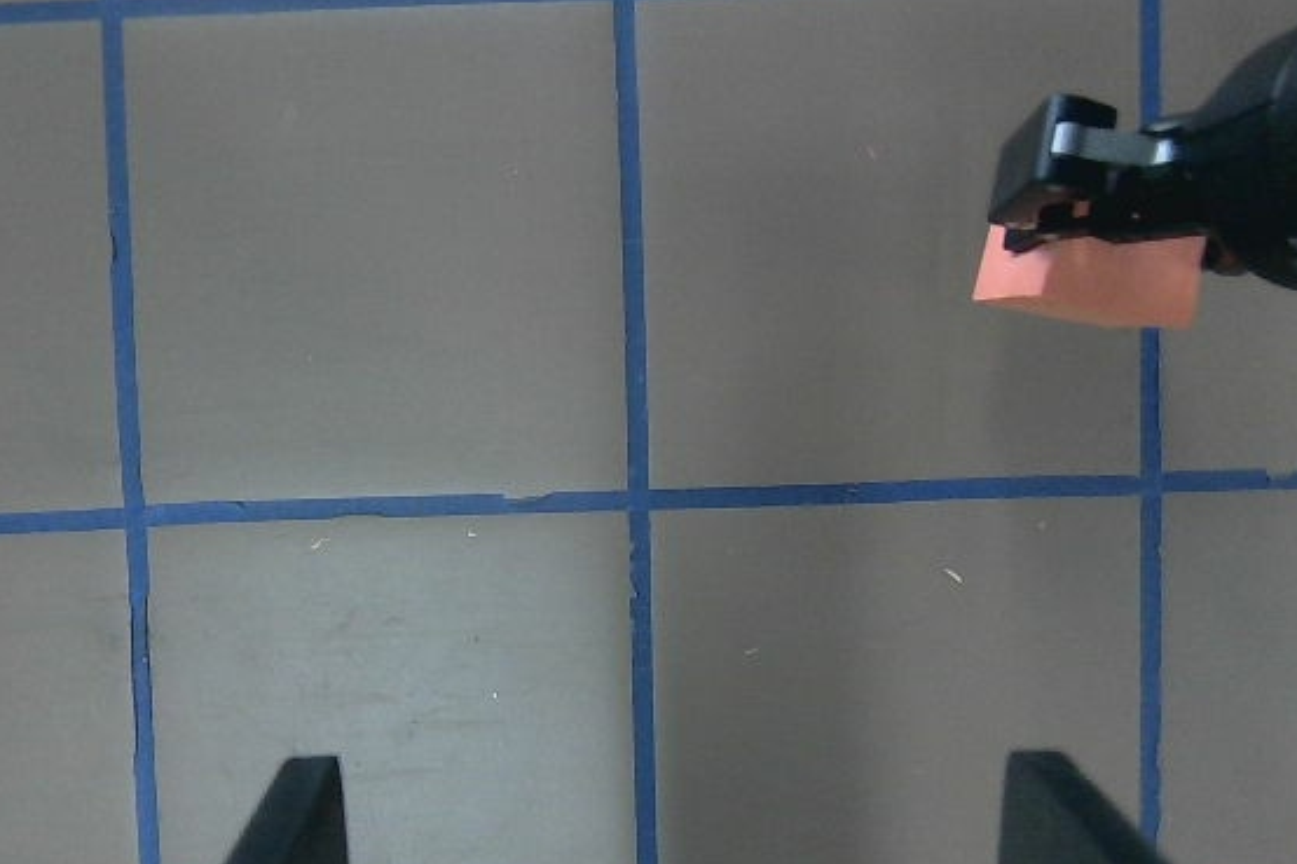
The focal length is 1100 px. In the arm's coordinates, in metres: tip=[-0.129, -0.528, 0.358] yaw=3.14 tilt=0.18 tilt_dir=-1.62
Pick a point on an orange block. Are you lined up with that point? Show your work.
Orange block: at (1092, 282)
Spot straight below the gripper: (629, 577)
Offset right in the image ≈ 0.163 m
Offset up in the image ≈ 0.113 m
Image right, in the arm's axes = (cos(yaw), sin(yaw)) = (cos(3.14), sin(3.14)) = (-1.000, 0.002)
Image up, in the arm's axes = (-sin(yaw), cos(yaw)) = (-0.002, -1.000)
Move = offset right × image right + offset up × image up = 0.163 × (-1.000, 0.002) + 0.113 × (-0.002, -1.000) = (-0.163, -0.113) m
New position = tip + move = (-0.129, -0.528) + (-0.163, -0.113) = (-0.292, -0.641) m
Distance to move = √((-0.163)² + (-0.113)²) = 0.198 m
Lined up (within 0.02 m)? 0.198 ≥ 0.02, so no
